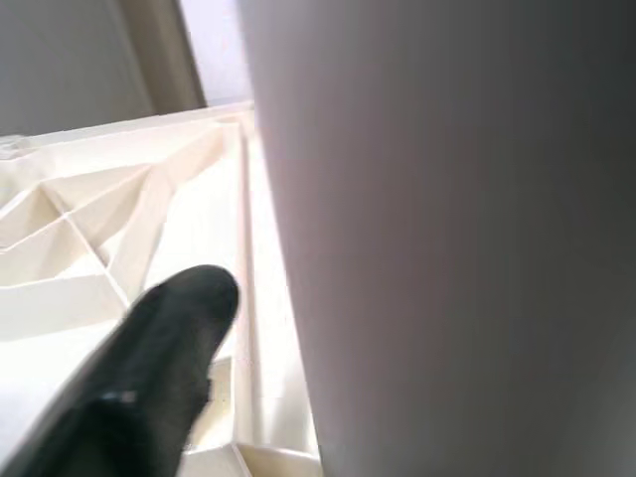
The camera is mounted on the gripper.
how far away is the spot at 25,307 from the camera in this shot 20.9 centimetres
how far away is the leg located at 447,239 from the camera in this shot 5.2 centimetres
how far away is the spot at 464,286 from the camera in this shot 5.5 centimetres
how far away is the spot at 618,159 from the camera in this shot 4.5 centimetres
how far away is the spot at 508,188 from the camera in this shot 4.8 centimetres
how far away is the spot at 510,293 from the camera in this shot 5.5 centimetres
